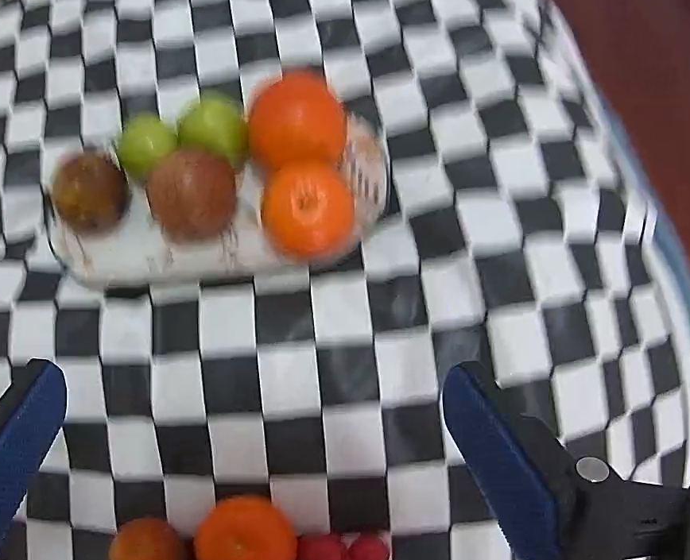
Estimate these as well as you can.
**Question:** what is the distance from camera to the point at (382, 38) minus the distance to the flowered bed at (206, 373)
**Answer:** No flowered bed visible

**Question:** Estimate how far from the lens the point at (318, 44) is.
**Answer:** 405 millimetres

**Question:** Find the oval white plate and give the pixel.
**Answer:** (129, 265)

